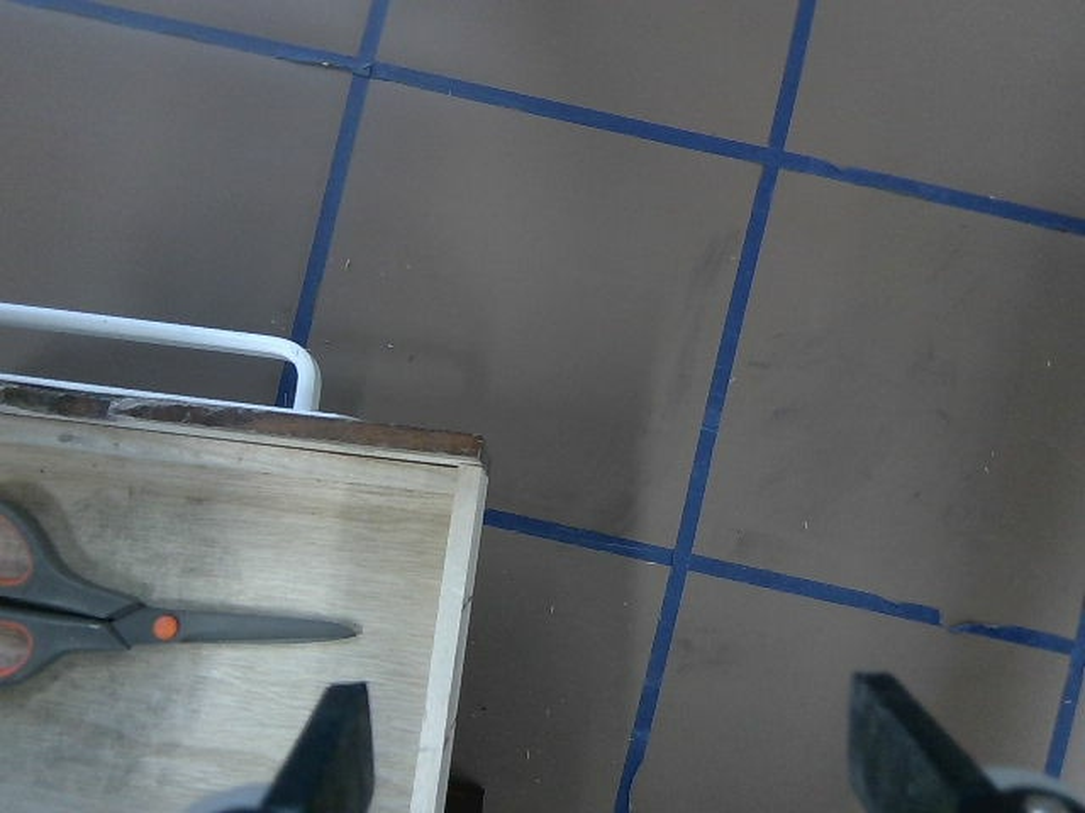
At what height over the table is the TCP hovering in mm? 295 millimeters
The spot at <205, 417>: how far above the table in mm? 164 millimeters
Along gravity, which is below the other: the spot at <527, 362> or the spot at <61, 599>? The spot at <527, 362>
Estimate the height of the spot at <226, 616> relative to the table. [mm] 115 millimeters
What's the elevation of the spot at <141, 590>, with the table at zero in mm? 110 millimeters
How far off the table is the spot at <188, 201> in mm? 0 millimeters
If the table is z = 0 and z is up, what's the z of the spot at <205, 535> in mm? 105 millimeters
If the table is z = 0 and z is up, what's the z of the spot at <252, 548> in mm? 105 millimeters
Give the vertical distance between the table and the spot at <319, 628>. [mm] 113 millimeters
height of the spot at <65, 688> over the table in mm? 118 millimeters
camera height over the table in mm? 456 millimeters
